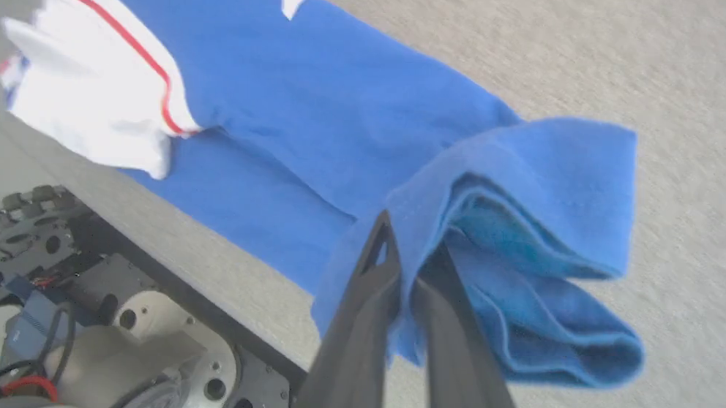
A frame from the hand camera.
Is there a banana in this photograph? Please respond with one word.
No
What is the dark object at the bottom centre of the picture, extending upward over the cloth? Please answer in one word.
Gripper
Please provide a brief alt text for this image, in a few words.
Robot gripper over blue fabric
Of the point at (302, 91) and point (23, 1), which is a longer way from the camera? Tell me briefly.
I think point (23, 1).
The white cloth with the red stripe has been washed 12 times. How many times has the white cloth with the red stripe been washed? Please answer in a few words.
12 times
